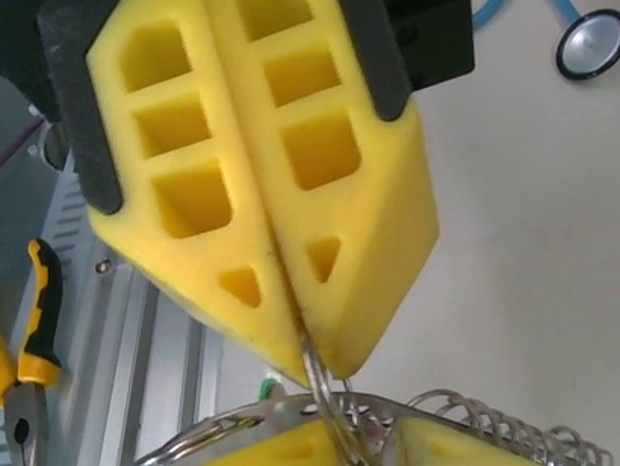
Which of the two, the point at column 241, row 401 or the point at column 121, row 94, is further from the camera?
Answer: The point at column 241, row 401.
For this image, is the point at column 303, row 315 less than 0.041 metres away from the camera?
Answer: No.
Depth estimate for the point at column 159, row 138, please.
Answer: 0.092 metres.
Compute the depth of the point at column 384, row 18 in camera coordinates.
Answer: 0.086 metres.
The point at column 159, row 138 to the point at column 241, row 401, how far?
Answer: 0.220 metres.
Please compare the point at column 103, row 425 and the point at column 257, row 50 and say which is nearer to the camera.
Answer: The point at column 257, row 50.
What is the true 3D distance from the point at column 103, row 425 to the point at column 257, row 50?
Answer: 0.265 metres.
